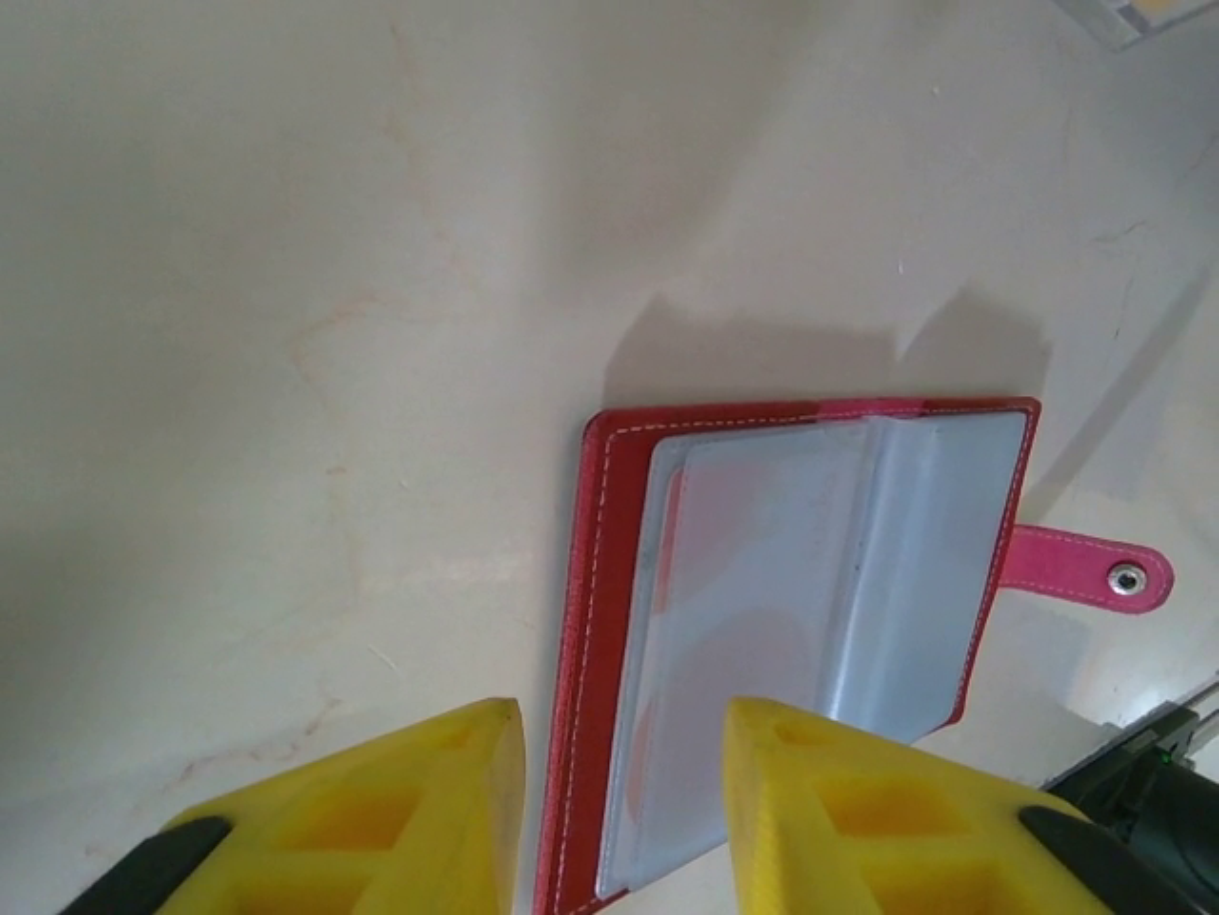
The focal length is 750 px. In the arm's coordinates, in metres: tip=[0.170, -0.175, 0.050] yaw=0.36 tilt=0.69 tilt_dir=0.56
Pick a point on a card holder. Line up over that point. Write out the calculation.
Card holder: at (819, 553)
Where the gripper would land: (481, 619)
Offset right in the image ≈ 0.076 m
Offset up in the image ≈ -0.009 m (measured in the arm's xy plane; from this camera angle, the point appears above the landing spot)
Image right, in the arm's axes = (cos(yaw), sin(yaw)) = (cos(0.36), sin(0.36)) = (0.936, 0.352)
Image up, in the arm's axes = (-sin(yaw), cos(yaw)) = (-0.352, 0.936)
Move = offset right × image right + offset up × image up = 0.076 × (0.936, 0.352) + (-0.009) × (-0.352, 0.936) = (0.074, 0.018) m
Target = tip + move = (0.170, -0.175) + (0.074, 0.018) = (0.244, -0.157) m
Distance to move = √(0.074² + 0.018²) = 0.076 m
Lined up to begin with (within 0.02 m)? 0.076 ≥ 0.02, so no
